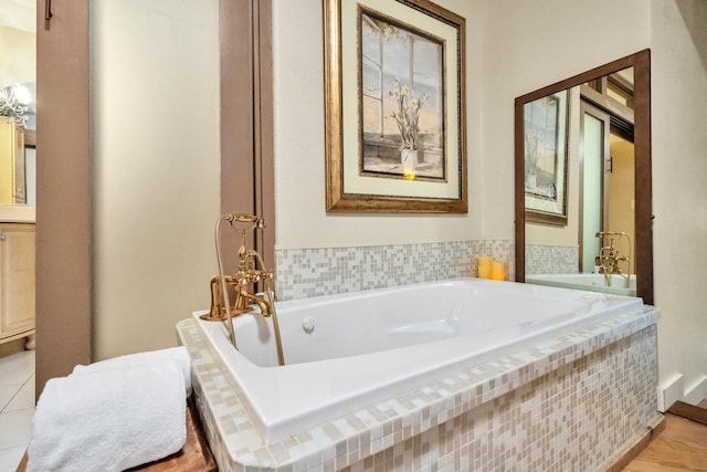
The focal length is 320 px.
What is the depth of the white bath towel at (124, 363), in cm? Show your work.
Edge pixels: (73, 369), (191, 392)
Real size ≈ 30.6 cm
Size in pixels = √((191 − 73)² + (392 − 369)²) = 120 px
Depth = focal length × real size / size in pixels = 320 × 30.6 / 120 = 81.6 cm
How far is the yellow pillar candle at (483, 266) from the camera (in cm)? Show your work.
Edge pixels: (484, 256), (484, 278)
Real size ≈ 14.8 cm
Size in pixels = 278 − 256 = 22 px
Depth = focal length × real size / size in pixels = 320 × 14.8 / 22 = 215.3 cm
